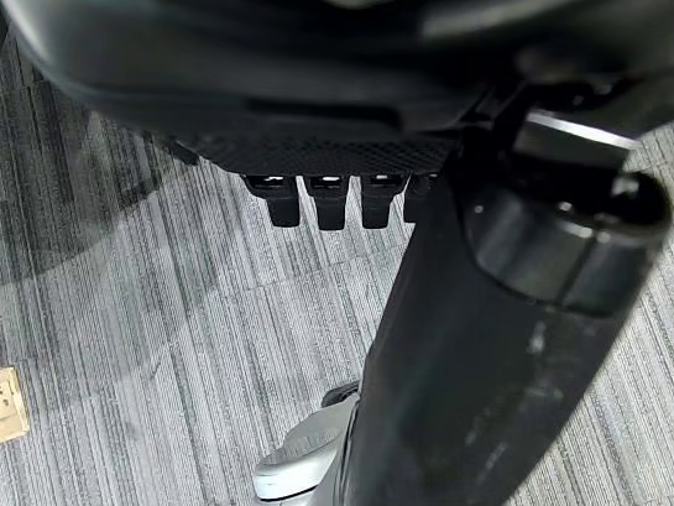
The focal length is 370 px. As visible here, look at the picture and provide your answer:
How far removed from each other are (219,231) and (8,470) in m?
0.52

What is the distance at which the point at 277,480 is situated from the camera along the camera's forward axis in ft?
0.85

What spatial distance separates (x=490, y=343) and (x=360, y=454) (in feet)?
0.15

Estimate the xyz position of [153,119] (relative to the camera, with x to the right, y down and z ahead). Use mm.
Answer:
(-26, -19, 56)

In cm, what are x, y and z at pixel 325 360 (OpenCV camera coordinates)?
(-1.8, 17.5, 60.0)

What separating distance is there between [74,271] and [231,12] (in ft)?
2.50

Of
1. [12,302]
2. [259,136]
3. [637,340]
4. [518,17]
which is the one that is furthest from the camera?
[12,302]

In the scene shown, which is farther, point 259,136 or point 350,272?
point 350,272

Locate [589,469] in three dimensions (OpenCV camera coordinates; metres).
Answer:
(0.386, 0.331, 0.540)

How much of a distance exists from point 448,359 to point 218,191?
2.169 ft

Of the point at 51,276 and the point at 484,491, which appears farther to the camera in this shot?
the point at 51,276

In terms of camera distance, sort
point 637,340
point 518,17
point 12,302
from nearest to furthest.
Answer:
1. point 518,17
2. point 637,340
3. point 12,302

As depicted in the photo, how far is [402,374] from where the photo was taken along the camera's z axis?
2.51 inches

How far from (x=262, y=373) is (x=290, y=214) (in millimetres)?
494

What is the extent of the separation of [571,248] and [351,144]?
0.04 metres

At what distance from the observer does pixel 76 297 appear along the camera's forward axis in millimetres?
656

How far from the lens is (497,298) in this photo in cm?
4.8

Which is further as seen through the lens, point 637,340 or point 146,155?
point 146,155

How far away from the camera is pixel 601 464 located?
539mm

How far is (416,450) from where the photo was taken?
2.64 inches

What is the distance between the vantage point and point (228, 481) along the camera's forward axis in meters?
0.59

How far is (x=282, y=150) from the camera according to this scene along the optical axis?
74 mm

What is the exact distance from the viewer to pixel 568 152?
4.7 centimetres
